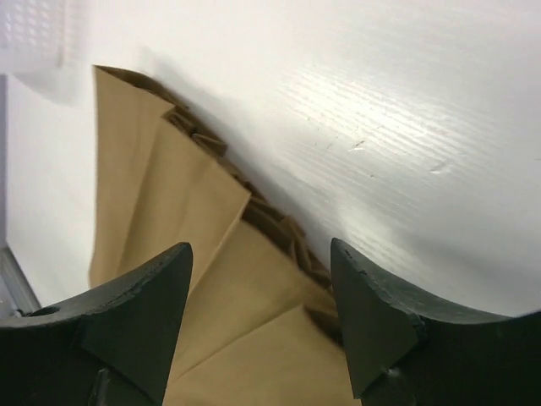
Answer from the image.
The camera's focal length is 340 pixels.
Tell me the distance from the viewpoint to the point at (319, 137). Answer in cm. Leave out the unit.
19.7
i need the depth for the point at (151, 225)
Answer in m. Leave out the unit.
0.269
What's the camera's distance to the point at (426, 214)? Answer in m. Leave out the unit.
0.164
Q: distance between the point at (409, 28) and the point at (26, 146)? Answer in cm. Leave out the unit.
63.4
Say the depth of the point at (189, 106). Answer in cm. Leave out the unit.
27.2
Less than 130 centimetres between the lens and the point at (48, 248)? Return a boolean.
true
